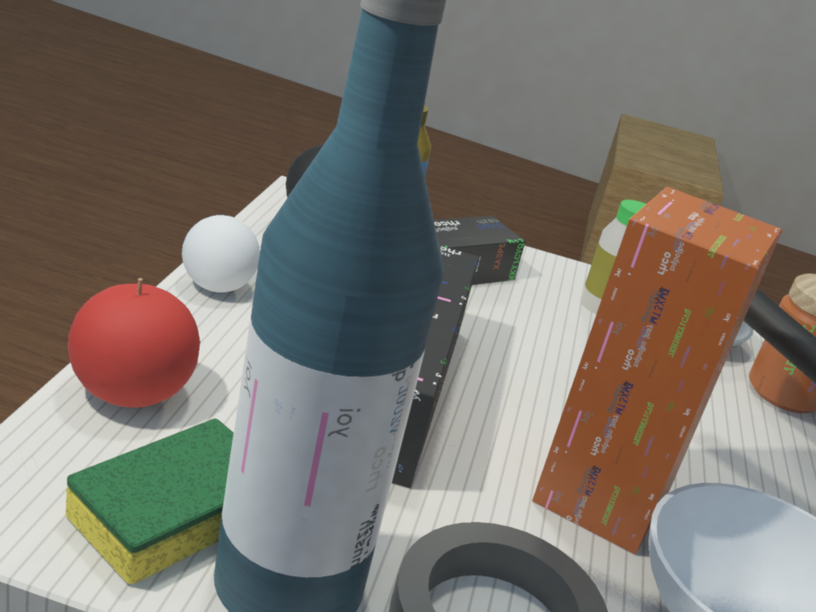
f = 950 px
**Question:** Could you work out the distance between the sponge @ 154,500 and the bottle @ 336,338?
**Answer:** Approx. 16.4 cm.

**Question:** For this image, determine the depth of the bottle @ 336,338.
**Answer:** Approx. 36.7 cm.

**Question:** What's the difference between how far the sponge @ 154,500 is and how far the point at 353,56 is from the camera?
**Answer:** Approx. 12.1 cm.

**Question:** How much distance separates the camera from the point at 182,85?
**Answer:** Approx. 367.0 cm.

**Question:** What is the distance between the box @ 652,362 and the ball @ 221,253, measured point to point?
**Answer:** Approx. 32.2 cm.

